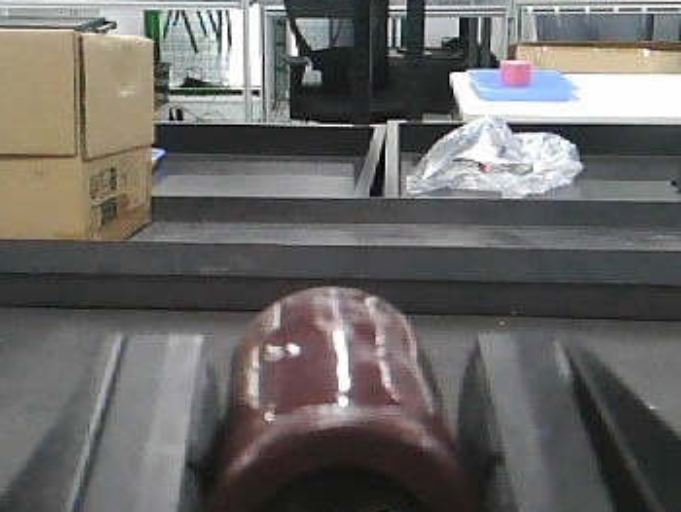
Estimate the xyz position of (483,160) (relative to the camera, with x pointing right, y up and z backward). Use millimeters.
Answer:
(241, 161, -1615)

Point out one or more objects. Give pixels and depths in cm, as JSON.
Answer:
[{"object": "dark cylinder", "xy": [339, 390], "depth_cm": 10.0}]

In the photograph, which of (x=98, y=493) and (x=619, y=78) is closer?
(x=98, y=493)

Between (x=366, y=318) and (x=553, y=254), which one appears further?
(x=553, y=254)

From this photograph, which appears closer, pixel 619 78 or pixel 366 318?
pixel 366 318

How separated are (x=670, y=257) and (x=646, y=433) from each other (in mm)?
911

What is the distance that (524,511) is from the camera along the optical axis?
8.5 centimetres

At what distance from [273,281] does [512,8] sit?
8.399ft

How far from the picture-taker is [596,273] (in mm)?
964

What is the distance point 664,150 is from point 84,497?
1.896 m

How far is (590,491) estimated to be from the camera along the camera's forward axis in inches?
3.38

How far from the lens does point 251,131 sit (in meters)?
1.852

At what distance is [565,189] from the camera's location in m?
1.635

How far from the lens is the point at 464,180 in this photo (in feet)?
5.195

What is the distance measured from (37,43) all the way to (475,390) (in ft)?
3.083

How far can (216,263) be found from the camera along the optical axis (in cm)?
98.7

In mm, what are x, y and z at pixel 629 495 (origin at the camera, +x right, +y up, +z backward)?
(24, -20, -84)

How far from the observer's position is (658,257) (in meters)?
0.955
